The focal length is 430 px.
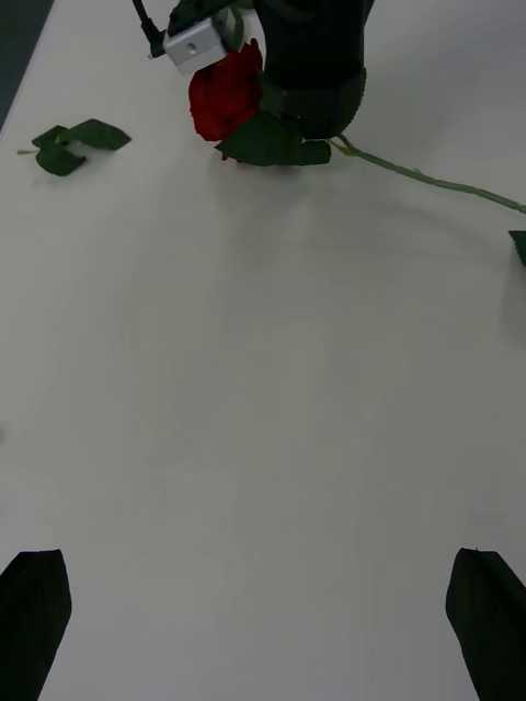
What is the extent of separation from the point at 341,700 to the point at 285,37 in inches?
16.79

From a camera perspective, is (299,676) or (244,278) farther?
(244,278)

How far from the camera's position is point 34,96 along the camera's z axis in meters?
0.503

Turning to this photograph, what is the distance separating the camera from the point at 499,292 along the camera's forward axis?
325 millimetres

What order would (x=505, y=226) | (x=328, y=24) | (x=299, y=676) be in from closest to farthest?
1. (x=328, y=24)
2. (x=299, y=676)
3. (x=505, y=226)

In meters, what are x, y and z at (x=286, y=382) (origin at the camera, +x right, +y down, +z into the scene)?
(0.021, 0.026, 0.344)

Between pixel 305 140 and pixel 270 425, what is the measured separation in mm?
229

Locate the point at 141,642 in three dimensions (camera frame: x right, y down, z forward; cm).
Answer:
(-8.9, 21.9, 31.8)

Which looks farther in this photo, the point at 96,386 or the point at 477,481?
the point at 96,386

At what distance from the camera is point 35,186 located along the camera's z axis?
0.463 m

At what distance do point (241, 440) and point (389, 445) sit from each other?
11.2 cm

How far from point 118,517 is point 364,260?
291 millimetres

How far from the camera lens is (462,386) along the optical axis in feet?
1.029

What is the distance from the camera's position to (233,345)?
1.189 ft

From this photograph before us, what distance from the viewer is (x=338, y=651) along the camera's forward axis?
288 mm

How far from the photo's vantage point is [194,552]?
32.6 cm

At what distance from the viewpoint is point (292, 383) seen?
1.125 feet

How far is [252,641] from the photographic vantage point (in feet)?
0.990

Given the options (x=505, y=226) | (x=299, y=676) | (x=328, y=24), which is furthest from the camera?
(x=505, y=226)

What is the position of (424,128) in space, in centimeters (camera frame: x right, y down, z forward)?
(14.4, -19.6, 37.5)

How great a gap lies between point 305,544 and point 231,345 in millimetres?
165

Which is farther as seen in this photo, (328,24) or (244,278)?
(244,278)

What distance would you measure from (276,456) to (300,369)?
0.231 ft
